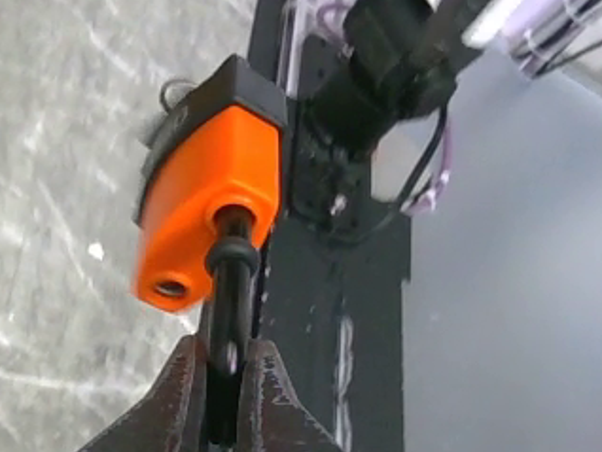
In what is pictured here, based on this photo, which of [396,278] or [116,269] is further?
[396,278]

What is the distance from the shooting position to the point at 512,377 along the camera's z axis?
58.0 centimetres

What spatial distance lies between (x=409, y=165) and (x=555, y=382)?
21.5 centimetres

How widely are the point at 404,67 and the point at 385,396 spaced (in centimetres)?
22.0

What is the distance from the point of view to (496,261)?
644 mm

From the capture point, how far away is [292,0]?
67.8cm

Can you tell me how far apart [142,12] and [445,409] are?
0.370 m

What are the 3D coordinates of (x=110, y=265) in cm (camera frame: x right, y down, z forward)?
(-11.4, 2.4, 43.9)

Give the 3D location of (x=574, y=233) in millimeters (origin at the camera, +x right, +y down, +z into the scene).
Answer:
(267, 8, 739)

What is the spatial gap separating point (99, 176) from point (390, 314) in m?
0.227

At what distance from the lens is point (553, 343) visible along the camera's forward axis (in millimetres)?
633

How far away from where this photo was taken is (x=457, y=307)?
58.5 centimetres

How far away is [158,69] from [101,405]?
261 millimetres

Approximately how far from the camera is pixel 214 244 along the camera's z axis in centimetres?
14.0

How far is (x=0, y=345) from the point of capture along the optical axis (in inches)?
14.89

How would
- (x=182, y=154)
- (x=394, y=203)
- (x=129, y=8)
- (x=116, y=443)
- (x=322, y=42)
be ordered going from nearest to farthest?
(x=116, y=443) < (x=182, y=154) < (x=129, y=8) < (x=394, y=203) < (x=322, y=42)

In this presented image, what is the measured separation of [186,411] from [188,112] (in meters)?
0.084

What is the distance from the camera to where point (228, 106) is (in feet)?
0.526

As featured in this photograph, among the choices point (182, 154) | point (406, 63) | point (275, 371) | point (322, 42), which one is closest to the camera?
point (275, 371)

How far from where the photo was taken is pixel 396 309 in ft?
1.795

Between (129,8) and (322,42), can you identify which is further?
(322,42)

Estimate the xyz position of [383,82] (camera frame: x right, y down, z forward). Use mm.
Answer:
(55, -97, 514)

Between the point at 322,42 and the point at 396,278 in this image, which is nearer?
the point at 396,278
